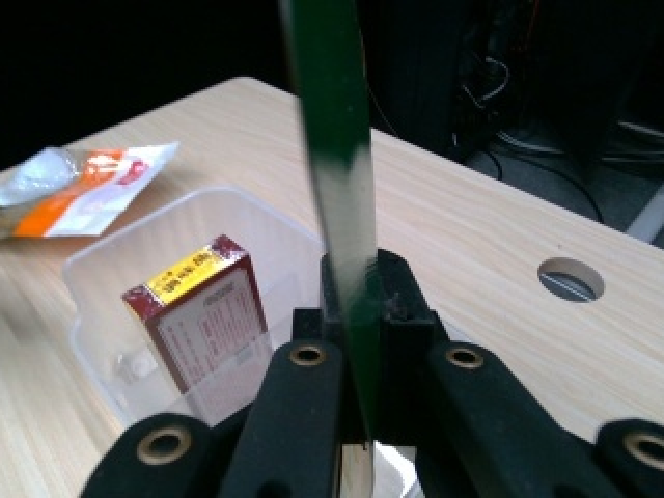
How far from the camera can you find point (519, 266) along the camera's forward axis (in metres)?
0.382

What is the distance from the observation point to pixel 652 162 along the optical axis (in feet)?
5.249

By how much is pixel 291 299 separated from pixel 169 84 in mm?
848

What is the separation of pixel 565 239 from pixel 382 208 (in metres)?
0.165

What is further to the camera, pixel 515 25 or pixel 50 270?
pixel 515 25

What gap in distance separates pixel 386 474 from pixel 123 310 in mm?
206

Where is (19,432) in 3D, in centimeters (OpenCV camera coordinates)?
(-20.6, 12.1, 28.7)

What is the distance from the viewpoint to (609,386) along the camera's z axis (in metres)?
0.300

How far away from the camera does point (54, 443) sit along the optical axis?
0.922 ft

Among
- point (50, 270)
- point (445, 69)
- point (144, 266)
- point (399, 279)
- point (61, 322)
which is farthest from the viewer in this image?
point (445, 69)

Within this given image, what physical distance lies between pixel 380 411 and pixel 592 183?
5.607 ft

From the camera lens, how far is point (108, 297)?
30.1 centimetres

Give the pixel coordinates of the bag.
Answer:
(333, 156)

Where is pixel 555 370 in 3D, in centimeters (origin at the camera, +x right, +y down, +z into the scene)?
(15.1, 8.2, 31.0)

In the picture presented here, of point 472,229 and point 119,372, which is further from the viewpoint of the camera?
point 472,229

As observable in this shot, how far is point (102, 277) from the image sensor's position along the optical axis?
0.292m

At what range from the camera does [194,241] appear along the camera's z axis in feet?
1.093

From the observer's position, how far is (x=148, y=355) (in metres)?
0.325
